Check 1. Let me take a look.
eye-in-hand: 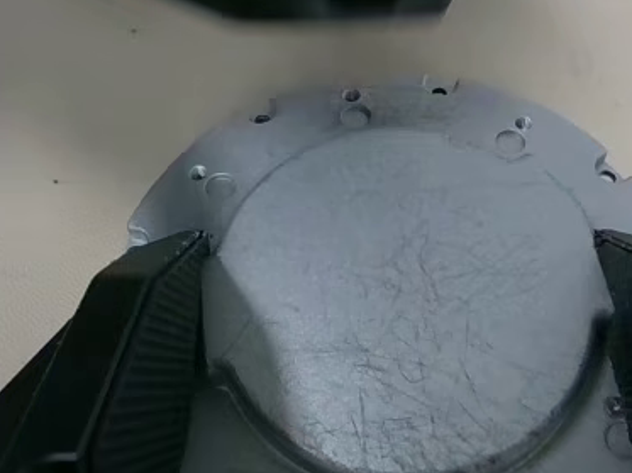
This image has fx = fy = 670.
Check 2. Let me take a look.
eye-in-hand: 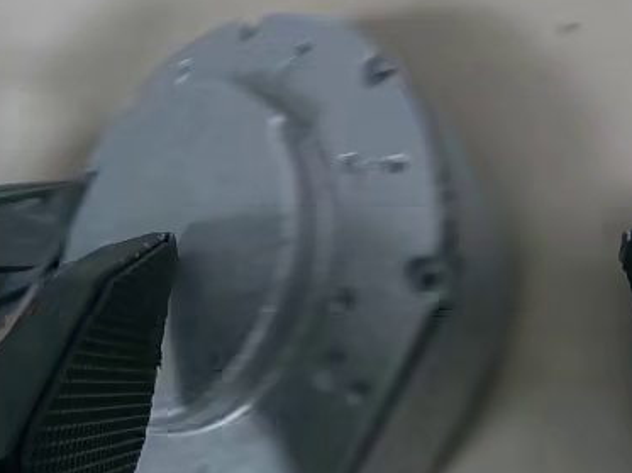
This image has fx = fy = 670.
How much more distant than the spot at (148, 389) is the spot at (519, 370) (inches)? around 1 inch
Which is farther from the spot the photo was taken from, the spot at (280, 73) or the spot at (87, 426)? the spot at (280, 73)
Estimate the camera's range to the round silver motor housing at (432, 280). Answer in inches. around 4 inches
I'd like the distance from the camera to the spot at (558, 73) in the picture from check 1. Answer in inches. around 6 inches
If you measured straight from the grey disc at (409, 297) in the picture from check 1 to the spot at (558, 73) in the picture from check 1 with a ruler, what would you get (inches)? around 3 inches
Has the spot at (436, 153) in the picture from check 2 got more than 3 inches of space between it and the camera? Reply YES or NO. YES
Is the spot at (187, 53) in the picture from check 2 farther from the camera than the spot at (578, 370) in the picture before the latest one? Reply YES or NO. YES
